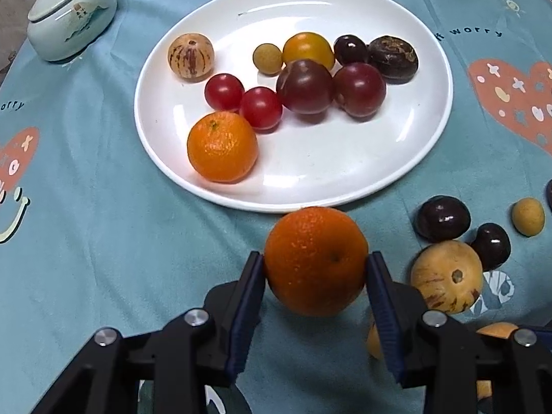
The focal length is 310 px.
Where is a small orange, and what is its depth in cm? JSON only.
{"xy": [222, 144], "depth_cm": 18.1}
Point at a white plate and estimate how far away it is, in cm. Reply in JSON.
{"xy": [338, 160], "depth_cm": 21.6}
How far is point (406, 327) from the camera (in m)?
0.076
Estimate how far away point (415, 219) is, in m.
0.202
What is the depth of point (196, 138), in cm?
18.2
